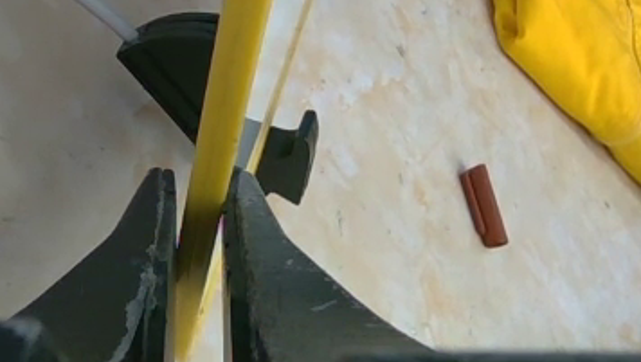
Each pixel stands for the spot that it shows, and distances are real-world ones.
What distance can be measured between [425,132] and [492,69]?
0.443ft

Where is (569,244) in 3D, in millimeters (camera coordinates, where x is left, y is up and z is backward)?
(-144, -35, -494)

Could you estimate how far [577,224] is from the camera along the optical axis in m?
0.519

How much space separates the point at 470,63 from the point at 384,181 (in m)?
0.168

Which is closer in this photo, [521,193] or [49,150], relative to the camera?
[49,150]

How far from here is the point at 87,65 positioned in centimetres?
23.0

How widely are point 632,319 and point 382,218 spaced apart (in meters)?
0.261

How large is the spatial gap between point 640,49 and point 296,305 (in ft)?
2.072

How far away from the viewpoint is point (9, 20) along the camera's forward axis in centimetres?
21.2

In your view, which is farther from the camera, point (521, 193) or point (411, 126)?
point (521, 193)

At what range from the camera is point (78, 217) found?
0.209 meters

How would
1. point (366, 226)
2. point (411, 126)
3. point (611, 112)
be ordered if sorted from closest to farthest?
point (366, 226) → point (411, 126) → point (611, 112)

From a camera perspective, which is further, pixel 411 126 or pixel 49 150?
pixel 411 126

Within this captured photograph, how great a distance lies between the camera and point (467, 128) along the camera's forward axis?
1.457 feet

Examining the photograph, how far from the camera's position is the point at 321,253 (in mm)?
292

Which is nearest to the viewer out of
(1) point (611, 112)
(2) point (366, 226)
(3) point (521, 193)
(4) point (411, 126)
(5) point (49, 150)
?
(5) point (49, 150)

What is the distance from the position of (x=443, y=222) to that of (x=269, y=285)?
291 millimetres

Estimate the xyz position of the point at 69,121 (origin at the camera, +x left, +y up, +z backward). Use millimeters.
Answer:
(73, 17, -218)

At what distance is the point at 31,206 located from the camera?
0.648 feet

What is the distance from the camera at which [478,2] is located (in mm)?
546

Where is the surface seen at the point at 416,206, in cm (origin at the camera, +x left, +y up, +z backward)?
(-4.1, -1.0, -36.4)

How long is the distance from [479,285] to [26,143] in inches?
9.56

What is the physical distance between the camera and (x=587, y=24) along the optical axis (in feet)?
1.902
